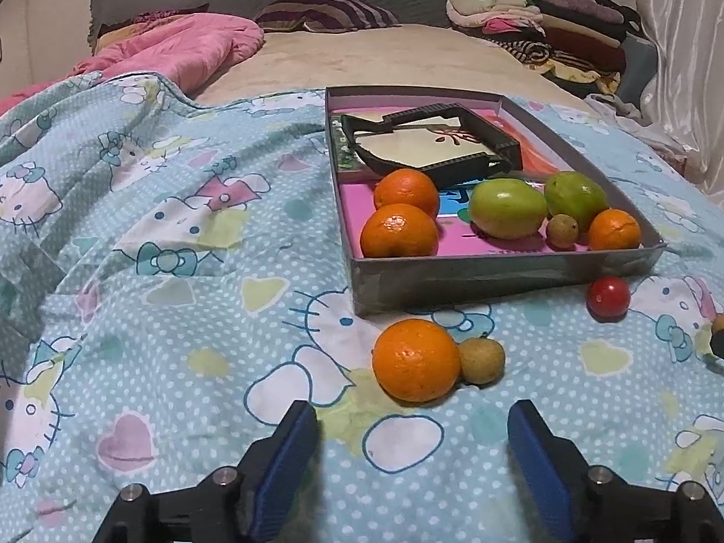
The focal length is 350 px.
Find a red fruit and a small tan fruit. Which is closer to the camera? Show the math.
Red fruit: at (608, 297), depth ≈ 18.7 cm
Small tan fruit: at (481, 360), depth ≈ 15.3 cm
Depths: 15.3 < 18.7
Answer: small tan fruit
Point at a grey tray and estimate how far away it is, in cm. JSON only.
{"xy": [503, 273], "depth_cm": 17.9}
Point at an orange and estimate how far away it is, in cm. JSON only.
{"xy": [416, 360], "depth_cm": 13.9}
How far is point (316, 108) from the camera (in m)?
0.348
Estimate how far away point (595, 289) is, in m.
0.194
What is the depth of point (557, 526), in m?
0.067
